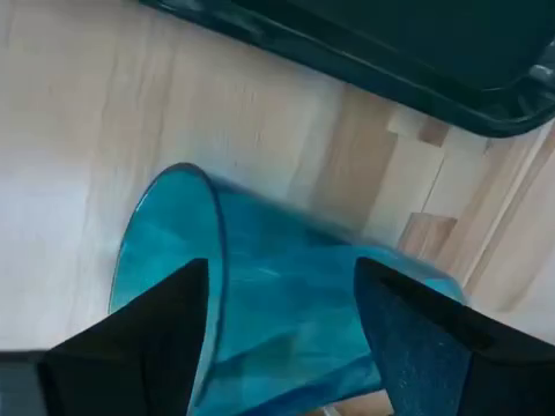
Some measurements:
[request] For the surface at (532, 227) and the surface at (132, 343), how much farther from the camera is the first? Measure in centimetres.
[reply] around 24 centimeters
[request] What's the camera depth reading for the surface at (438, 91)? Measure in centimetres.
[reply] around 18 centimeters
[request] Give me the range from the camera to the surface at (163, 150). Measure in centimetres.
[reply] around 15 centimeters
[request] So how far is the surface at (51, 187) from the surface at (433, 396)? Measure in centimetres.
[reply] around 14 centimeters
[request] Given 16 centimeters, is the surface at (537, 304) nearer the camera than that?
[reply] no
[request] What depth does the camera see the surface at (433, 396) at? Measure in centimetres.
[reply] around 7 centimeters
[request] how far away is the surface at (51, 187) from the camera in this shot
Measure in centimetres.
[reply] around 14 centimeters
